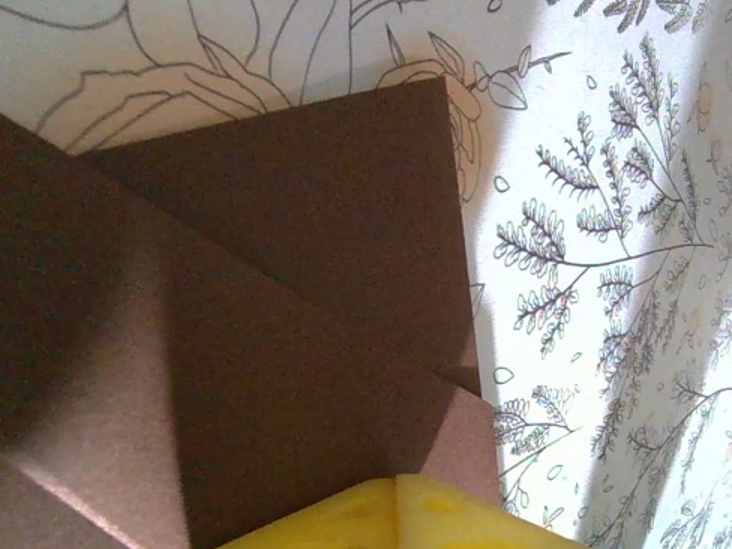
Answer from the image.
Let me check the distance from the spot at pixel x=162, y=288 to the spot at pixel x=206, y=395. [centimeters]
approximately 1.4 centimeters
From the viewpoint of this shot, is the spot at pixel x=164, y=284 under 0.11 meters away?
yes
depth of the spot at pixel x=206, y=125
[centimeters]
approximately 6.7 centimeters
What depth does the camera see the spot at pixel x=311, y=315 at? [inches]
approximately 3.1 inches
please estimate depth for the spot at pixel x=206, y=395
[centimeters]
approximately 6.8 centimeters
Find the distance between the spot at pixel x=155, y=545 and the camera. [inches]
approximately 2.6 inches
